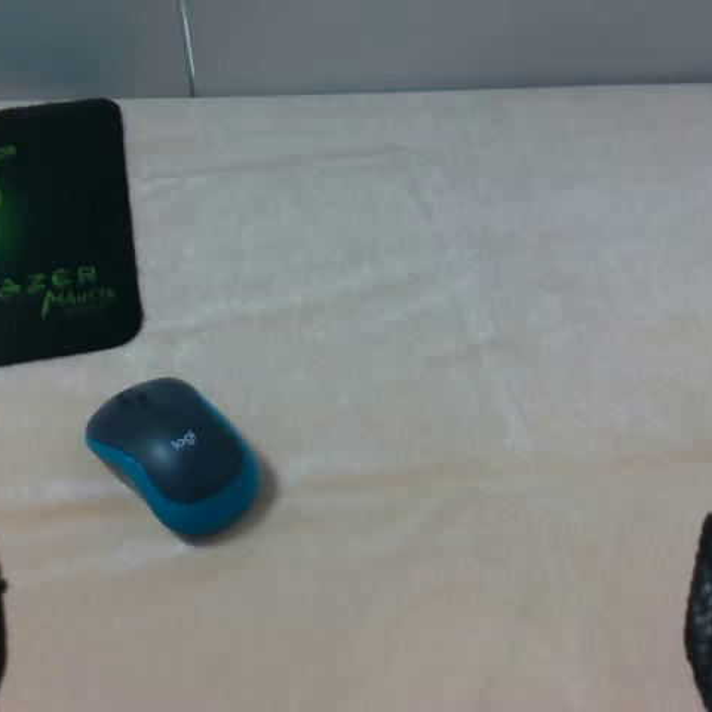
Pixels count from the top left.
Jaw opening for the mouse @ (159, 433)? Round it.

5 cm.

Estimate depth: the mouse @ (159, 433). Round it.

40 cm.

